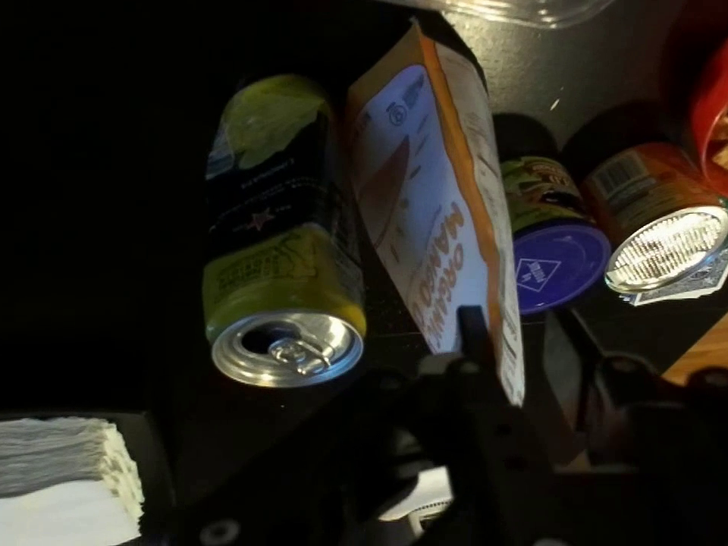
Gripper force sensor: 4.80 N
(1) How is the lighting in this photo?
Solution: Dim, with deep shadows
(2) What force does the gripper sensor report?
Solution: 4.80 N
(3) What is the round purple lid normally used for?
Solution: It closes the container to keep its contents in.
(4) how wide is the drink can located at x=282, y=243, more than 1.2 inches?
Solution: Yes.
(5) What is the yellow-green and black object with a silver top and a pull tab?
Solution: A drink can
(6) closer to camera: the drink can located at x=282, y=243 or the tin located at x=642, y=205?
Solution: The closer one is the drink can.
